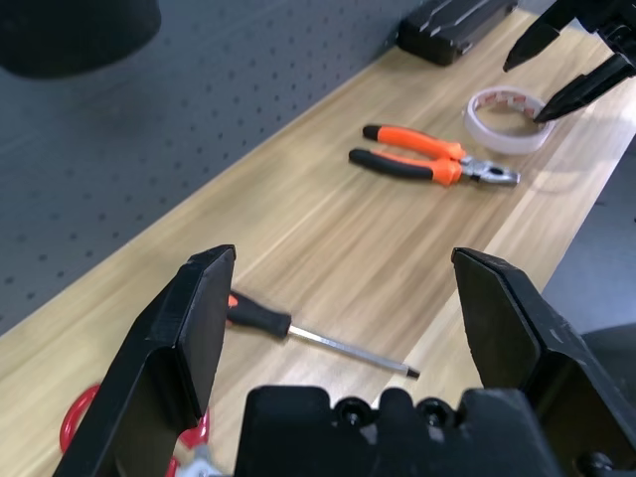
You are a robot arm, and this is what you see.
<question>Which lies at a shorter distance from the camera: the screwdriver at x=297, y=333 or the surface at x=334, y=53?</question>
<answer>The screwdriver at x=297, y=333.</answer>
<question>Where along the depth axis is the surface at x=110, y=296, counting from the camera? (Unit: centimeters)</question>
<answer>30.3 cm.</answer>
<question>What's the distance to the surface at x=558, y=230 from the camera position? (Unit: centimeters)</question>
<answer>33.4 cm.</answer>
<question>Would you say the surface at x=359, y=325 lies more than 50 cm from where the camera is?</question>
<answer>Nope.</answer>
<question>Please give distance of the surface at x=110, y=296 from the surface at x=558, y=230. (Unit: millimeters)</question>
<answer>374 mm.</answer>
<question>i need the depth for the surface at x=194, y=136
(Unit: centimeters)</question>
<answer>32.1 cm.</answer>
